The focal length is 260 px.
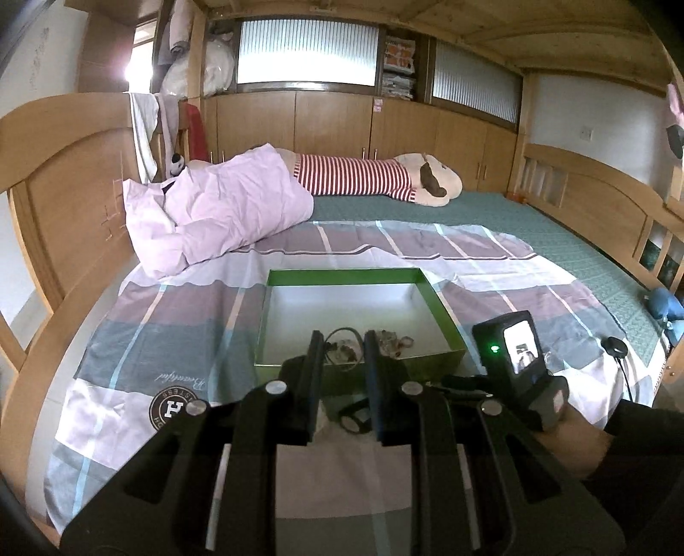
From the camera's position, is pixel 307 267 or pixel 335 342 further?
pixel 307 267

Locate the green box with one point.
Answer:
[342,272]

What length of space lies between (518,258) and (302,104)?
112.0 centimetres

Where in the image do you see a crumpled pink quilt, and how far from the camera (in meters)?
[222, 214], 0.591 meters

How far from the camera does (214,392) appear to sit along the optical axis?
0.928 feet

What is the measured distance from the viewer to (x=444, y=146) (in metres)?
1.29

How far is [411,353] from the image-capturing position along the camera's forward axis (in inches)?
15.41

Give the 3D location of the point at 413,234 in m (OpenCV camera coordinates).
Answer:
(0.218, -0.114, 0.780)

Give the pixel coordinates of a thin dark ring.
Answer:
(342, 332)

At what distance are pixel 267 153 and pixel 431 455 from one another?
0.89 meters

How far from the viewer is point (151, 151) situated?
1.938 feet

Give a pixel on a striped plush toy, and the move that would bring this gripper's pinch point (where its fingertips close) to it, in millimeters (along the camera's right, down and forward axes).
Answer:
(376, 180), offset (149, -428, 949)

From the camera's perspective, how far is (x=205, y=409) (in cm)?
6.0

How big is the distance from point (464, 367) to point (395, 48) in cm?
170.1

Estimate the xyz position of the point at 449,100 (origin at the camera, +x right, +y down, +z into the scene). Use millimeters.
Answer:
(615, -985, 1186)

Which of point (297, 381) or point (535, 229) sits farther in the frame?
point (535, 229)

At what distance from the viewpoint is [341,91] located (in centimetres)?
111.5

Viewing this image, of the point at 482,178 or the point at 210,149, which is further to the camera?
the point at 482,178

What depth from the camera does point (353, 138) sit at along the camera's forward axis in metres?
1.20

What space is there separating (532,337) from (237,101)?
52.96 inches

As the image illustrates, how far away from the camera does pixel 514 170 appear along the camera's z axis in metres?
1.42
